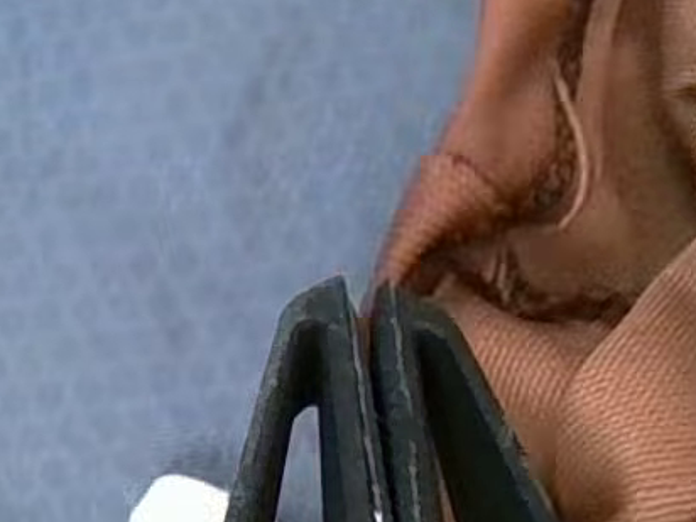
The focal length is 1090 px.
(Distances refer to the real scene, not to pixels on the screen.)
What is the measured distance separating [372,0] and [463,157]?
3.9cm

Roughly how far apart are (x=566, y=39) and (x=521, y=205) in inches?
1.13

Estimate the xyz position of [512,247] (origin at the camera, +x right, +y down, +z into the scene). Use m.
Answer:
(0.027, -0.002, 0.186)

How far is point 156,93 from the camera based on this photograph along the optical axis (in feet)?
0.678

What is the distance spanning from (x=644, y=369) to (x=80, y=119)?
0.371ft

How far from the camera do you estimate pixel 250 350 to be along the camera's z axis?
0.638 feet

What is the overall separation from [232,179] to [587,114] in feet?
0.208

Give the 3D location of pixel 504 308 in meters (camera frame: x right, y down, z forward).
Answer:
(0.025, 0.008, 0.184)

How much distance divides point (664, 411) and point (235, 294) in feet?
0.251

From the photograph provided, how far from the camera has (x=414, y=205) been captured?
0.605ft

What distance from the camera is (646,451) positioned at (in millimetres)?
161

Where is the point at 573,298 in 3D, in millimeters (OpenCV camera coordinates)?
(37, 6, 185)

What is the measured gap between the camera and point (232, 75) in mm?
205

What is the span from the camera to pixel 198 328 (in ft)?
0.644

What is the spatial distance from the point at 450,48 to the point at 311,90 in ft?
0.085

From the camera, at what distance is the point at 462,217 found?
18.3cm

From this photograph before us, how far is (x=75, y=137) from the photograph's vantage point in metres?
0.207

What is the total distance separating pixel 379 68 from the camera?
0.661 feet
